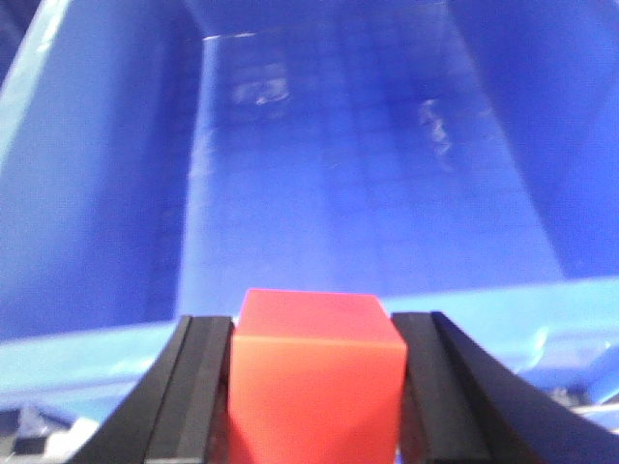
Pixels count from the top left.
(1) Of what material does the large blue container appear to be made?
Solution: Plastic
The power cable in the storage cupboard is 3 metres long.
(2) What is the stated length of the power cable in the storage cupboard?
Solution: The power cable is stated to be 3 metres long.
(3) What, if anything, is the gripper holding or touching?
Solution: An orange-red block
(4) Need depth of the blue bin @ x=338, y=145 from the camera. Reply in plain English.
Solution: The scene depth at the blue bin @ x=338, y=145 is 448 mm.
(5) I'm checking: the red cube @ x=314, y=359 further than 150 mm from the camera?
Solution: No
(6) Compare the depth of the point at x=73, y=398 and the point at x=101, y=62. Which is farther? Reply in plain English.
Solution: When the point at x=73, y=398 and the point at x=101, y=62 are compared by camera distance, the farther is the point at x=101, y=62.
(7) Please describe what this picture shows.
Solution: The picture shows a bright orange-red block between two dark gripper fingers, with a blue bin behind it.
